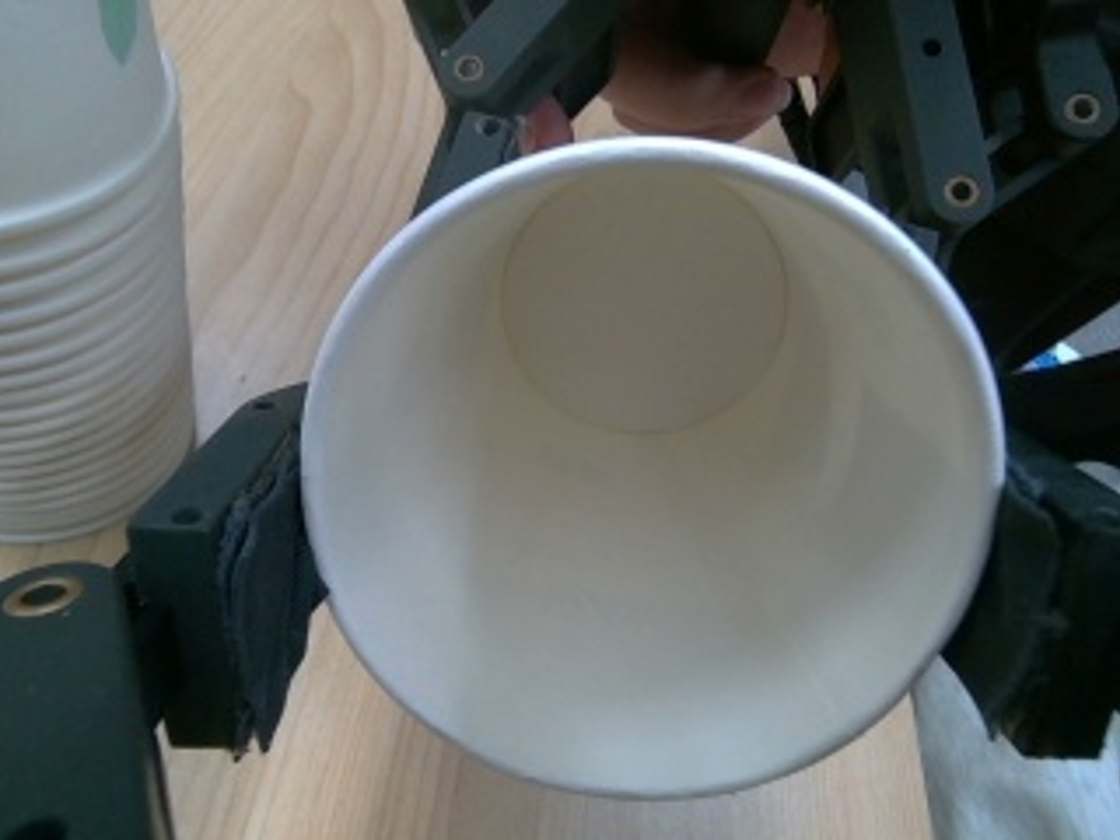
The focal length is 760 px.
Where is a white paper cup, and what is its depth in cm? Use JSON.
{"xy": [652, 446], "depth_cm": 15.1}
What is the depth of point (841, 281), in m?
0.100
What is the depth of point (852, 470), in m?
0.098
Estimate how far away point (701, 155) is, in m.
0.065
